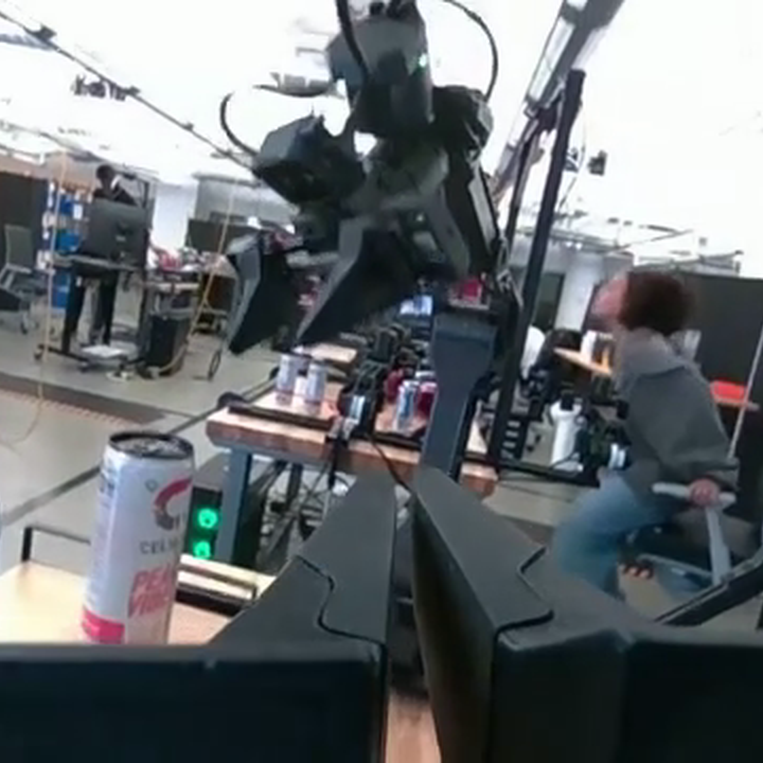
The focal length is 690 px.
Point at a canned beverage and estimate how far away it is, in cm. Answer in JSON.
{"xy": [147, 458], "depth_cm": 41.4}
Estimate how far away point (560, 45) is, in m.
2.84
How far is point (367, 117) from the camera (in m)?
0.45
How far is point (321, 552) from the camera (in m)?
0.08
